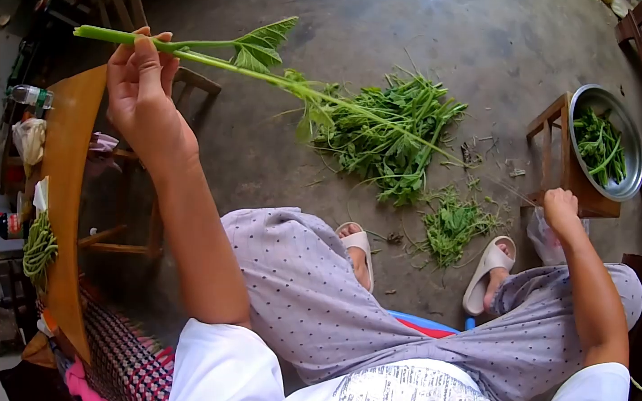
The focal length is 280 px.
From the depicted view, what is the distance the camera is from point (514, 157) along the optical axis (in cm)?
69.2

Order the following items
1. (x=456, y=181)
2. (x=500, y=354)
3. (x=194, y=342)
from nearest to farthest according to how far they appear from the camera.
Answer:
(x=194, y=342)
(x=500, y=354)
(x=456, y=181)

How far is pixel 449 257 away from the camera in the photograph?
28.77 inches

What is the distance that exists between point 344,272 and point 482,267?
0.466m

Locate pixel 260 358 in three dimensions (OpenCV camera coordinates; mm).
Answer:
(-70, 171, 264)

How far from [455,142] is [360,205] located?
349mm

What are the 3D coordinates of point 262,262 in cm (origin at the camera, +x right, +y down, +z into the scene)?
(-7.8, 8.1, 35.5)

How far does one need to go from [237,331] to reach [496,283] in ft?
2.040

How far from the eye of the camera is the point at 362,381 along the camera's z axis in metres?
0.243

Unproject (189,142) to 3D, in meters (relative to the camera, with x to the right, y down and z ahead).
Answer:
(-0.113, -0.050, 0.213)

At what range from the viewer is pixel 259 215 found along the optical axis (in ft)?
1.245

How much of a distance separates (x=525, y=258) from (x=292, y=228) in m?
0.715

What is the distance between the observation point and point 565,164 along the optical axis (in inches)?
16.78

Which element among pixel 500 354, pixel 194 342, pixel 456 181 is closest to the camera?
pixel 194 342

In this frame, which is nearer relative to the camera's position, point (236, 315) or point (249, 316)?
point (236, 315)

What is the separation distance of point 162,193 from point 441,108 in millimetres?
759

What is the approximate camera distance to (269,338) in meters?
0.366

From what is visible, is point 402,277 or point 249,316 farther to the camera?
point 402,277

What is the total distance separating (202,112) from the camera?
1.030 m

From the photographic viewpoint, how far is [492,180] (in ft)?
2.311

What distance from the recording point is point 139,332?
3.026 ft

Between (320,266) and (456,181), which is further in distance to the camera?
(456,181)

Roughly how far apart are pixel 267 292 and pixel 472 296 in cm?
59.5
